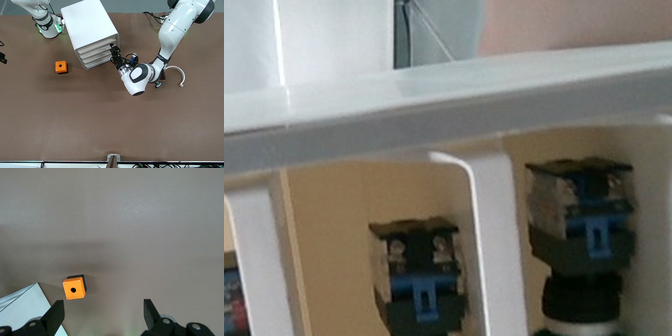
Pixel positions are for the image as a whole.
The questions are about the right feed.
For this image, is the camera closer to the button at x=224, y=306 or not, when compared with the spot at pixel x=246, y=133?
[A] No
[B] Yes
[A]

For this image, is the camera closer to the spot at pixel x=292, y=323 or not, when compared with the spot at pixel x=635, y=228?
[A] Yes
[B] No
[A]

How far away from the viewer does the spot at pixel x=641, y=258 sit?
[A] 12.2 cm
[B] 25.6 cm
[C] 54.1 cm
[B]

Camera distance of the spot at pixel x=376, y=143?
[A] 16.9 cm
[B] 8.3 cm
[A]

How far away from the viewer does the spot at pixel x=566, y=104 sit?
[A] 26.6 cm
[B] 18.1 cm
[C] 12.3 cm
[B]

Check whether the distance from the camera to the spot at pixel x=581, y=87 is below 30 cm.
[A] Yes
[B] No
[A]

